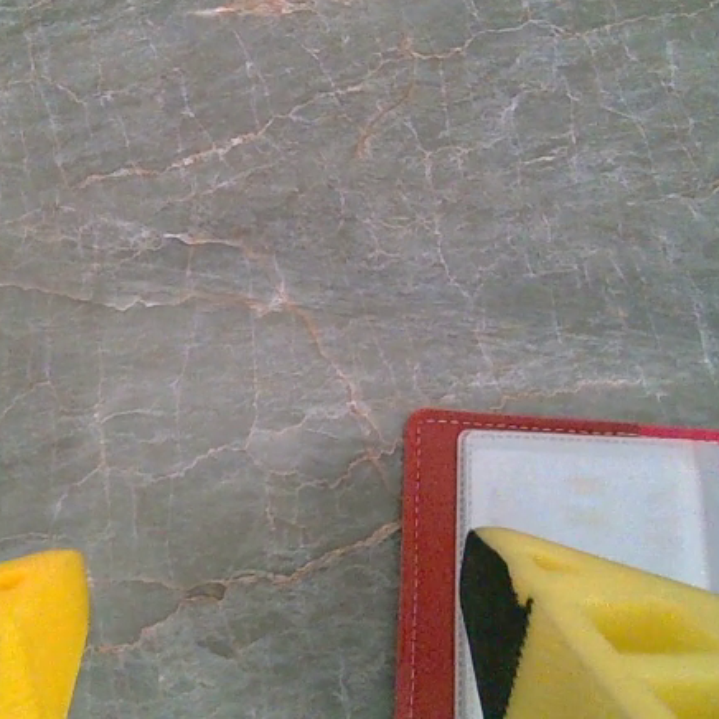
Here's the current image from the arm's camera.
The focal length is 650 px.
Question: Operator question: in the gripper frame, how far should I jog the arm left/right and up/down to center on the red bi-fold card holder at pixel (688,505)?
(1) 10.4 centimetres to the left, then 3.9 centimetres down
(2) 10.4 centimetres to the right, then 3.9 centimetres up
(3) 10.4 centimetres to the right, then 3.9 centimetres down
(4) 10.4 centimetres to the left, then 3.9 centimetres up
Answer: 3

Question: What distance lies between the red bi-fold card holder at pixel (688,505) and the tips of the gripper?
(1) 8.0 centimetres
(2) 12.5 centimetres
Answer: 2

